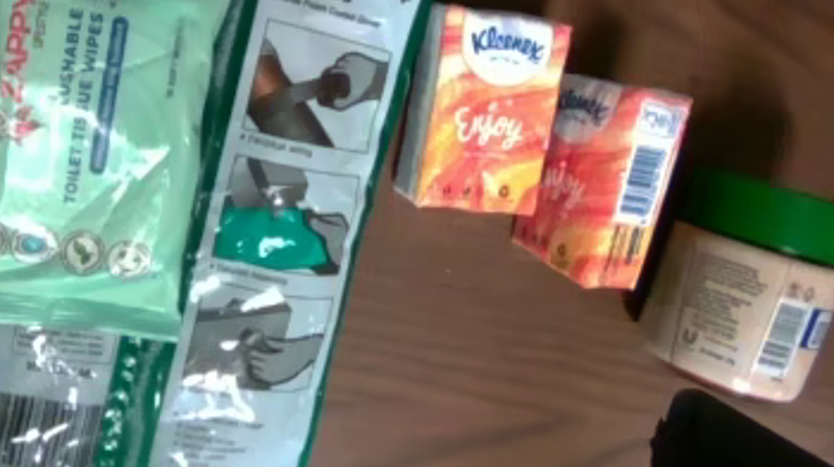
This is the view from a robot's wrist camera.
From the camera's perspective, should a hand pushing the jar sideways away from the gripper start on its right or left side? left
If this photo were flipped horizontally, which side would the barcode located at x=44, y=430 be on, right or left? right
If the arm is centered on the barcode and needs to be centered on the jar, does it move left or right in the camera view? right
